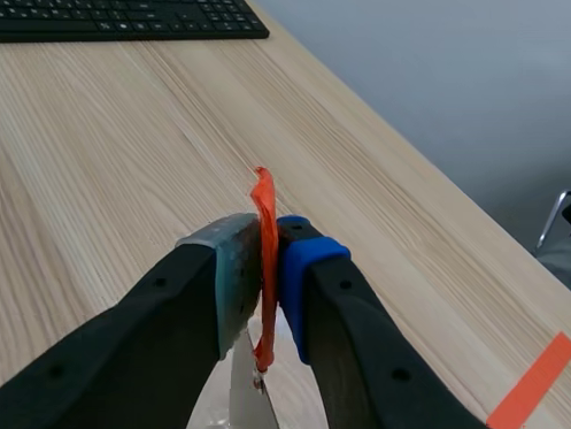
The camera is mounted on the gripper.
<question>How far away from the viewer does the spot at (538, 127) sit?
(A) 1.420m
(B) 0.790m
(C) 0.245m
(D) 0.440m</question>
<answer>B</answer>
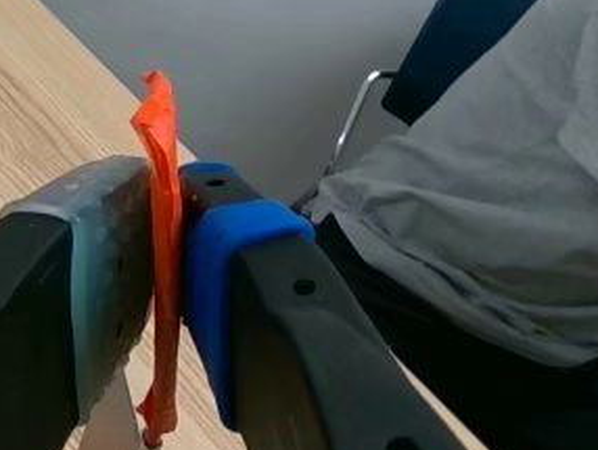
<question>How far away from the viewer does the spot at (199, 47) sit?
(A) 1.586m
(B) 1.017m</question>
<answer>B</answer>
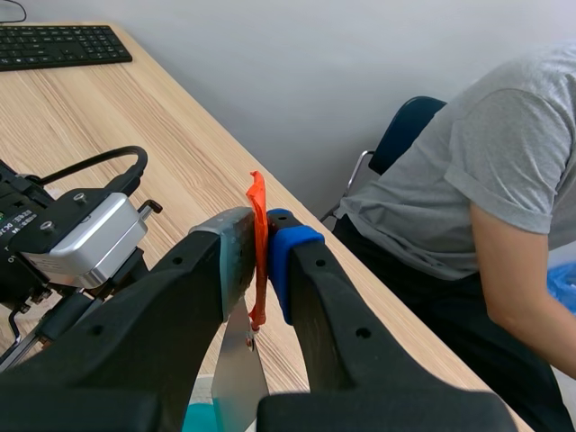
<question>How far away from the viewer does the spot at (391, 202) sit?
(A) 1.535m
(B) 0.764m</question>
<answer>B</answer>
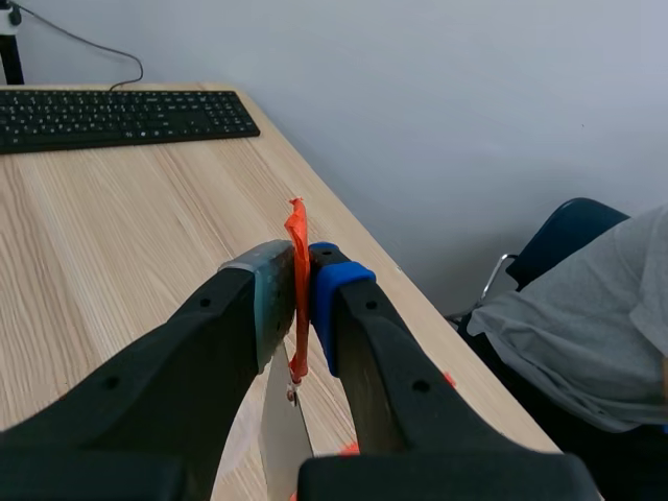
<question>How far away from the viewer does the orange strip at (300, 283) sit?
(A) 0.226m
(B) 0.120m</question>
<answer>B</answer>
